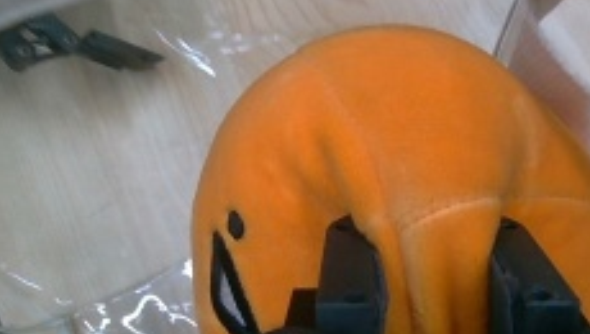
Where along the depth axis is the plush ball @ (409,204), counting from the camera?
About 9 centimetres
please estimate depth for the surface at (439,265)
About 9 centimetres
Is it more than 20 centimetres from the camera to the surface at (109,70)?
Yes
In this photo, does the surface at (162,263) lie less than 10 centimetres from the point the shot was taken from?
No
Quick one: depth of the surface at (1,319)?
About 32 centimetres
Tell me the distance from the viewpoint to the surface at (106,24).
About 35 centimetres
